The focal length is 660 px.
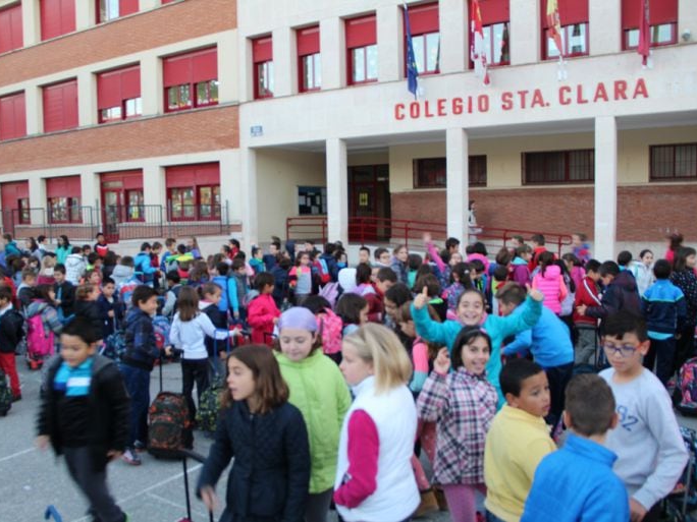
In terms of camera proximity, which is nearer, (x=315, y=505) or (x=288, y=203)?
(x=315, y=505)

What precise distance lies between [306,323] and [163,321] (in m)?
6.61

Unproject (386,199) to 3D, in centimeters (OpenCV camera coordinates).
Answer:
(149, -238, 2569)

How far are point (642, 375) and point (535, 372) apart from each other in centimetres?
68

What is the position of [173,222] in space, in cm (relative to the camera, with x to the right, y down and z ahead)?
(-651, -144, 2438)

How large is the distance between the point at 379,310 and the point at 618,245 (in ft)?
47.2

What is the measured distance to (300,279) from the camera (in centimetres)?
1163

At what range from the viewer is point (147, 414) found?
6604 mm

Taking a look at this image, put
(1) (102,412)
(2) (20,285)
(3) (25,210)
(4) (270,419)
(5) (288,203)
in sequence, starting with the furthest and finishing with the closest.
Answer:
(3) (25,210)
(5) (288,203)
(2) (20,285)
(1) (102,412)
(4) (270,419)

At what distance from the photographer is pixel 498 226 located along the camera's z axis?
21079 millimetres

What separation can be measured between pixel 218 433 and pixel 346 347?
82cm

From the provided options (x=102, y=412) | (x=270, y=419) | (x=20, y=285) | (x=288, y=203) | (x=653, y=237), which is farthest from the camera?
(x=288, y=203)

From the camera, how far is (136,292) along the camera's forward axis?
6.39 metres

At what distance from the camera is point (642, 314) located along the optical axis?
757 centimetres

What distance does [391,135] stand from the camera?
1984 cm

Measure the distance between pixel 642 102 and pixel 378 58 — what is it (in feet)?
24.2

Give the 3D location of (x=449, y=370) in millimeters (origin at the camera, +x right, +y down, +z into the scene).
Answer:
(685, 745, 4472)

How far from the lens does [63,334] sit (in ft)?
14.2

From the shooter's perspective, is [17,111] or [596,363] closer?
[596,363]

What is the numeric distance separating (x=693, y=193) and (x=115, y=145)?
66.0 feet

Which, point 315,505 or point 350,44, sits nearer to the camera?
point 315,505

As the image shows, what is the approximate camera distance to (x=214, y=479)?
3.42 meters

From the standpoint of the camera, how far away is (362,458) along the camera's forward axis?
3.09 metres
